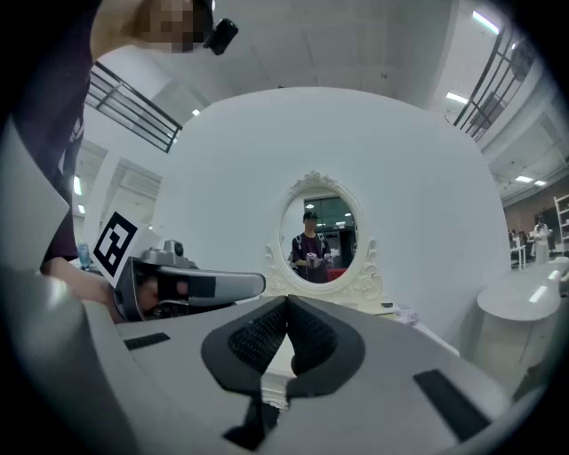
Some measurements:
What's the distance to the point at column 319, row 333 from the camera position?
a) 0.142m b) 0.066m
b
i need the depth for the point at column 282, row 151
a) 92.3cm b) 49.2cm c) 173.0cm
a
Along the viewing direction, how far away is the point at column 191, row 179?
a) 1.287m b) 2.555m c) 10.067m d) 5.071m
a
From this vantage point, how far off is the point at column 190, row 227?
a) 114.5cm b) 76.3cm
a
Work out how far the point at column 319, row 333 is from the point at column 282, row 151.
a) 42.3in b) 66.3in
a
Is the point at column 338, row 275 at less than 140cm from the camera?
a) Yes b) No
a
